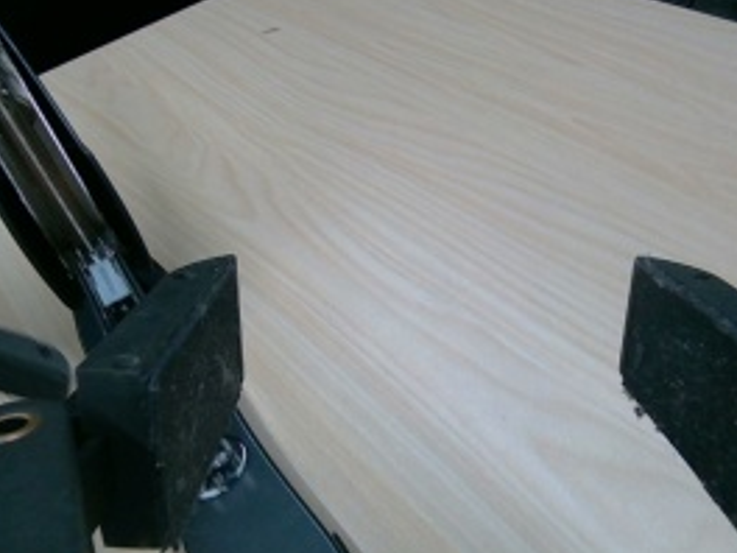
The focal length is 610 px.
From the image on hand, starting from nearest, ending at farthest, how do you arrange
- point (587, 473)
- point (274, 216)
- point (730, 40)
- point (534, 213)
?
1. point (587, 473)
2. point (534, 213)
3. point (274, 216)
4. point (730, 40)

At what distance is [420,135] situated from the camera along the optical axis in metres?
0.38

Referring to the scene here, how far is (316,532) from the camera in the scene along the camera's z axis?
0.21 meters

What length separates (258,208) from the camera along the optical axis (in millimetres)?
357

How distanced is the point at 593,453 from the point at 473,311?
0.272 feet

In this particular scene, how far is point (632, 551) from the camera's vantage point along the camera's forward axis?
210 mm

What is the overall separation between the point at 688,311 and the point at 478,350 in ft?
0.63

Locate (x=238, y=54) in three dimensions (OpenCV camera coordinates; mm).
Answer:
(-105, -180, 486)

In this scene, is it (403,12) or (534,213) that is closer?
(534,213)

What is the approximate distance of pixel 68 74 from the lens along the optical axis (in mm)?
503

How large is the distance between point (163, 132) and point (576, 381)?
0.32 metres

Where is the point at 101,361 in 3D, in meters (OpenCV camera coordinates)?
(-0.030, 0.010, 0.069)

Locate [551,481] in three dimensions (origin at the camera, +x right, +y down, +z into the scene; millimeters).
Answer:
(69, 77, 229)

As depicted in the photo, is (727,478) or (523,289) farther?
(523,289)

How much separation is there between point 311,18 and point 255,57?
0.07m

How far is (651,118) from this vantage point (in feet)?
1.19

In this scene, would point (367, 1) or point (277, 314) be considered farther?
point (367, 1)

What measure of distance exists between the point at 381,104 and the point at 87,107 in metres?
0.23

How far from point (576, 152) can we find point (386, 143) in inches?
4.53

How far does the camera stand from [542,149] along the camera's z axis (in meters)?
0.36

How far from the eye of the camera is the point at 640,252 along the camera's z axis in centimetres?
29.6

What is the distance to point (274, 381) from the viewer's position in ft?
0.91

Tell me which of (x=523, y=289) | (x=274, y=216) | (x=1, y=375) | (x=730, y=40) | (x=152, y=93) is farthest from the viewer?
(x=152, y=93)
